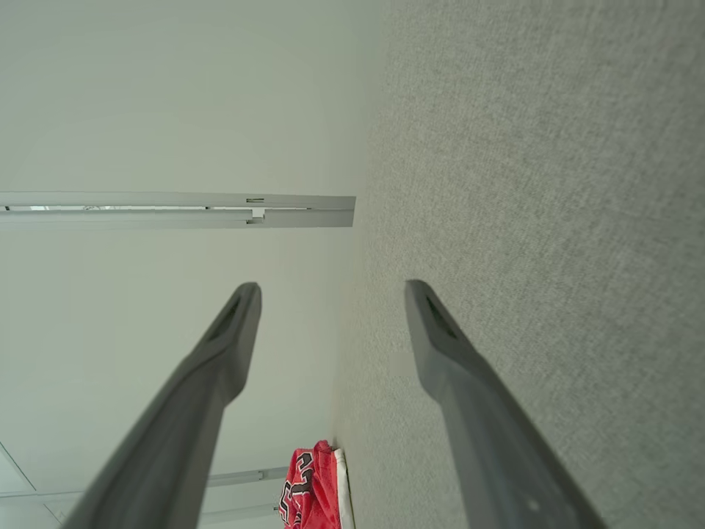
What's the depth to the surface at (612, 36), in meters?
Roughly 0.121 meters.
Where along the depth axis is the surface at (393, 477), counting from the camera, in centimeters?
Roughly 30.7 centimeters.
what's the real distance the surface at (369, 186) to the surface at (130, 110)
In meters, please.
Just about 0.503 meters.
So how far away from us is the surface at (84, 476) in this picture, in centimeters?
I'd say 104.3 centimeters.
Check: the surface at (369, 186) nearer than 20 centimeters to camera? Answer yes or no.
No
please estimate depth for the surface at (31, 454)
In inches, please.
Estimated at 37.2 inches.
